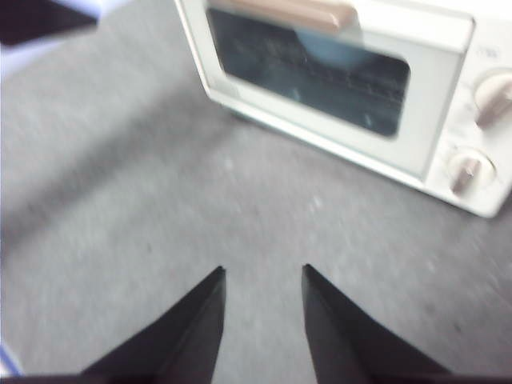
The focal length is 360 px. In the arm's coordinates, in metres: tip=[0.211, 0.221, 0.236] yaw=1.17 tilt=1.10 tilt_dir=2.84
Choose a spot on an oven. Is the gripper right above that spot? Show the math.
Oven: pixel (344, 80)
Going straight down, the gripper lands: below the image
Offset right in the image ≈ 0.059 m
Offset up in the image ≈ 0.233 m
Image right, in the arm's axes = (cos(yaw), sin(yaw)) = (cos(1.17), sin(1.17)) = (0.390, 0.921)
Image up, in the arm's axes = (-sin(yaw), cos(yaw)) = (-0.921, 0.390)
Move = offset right × image right + offset up × image up = 0.059 × (0.390, 0.921) + 0.233 × (-0.921, 0.390) = (-0.192, 0.145) m
Target = tip + move = (0.211, 0.221) + (-0.192, 0.145) = (0.019, 0.366) m
Distance to move = √((-0.192)² + 0.145²) = 0.241 m
Lined up (within 0.02 m)? 0.241 ≥ 0.02, so no
